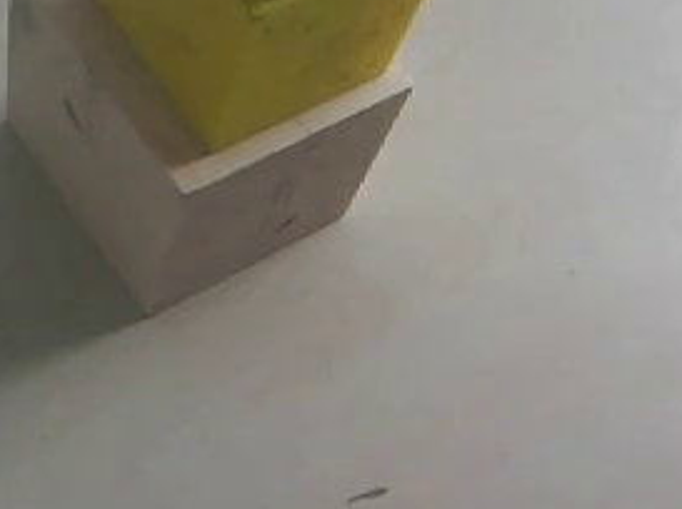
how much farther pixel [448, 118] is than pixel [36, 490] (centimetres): 9.7
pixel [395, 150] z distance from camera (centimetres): 43.8
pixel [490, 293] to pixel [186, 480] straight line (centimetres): 12.3
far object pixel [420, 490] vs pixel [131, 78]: pixel [420, 490]
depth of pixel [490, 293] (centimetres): 42.0
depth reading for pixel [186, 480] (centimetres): 36.5
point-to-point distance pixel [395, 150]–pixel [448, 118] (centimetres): 2.7
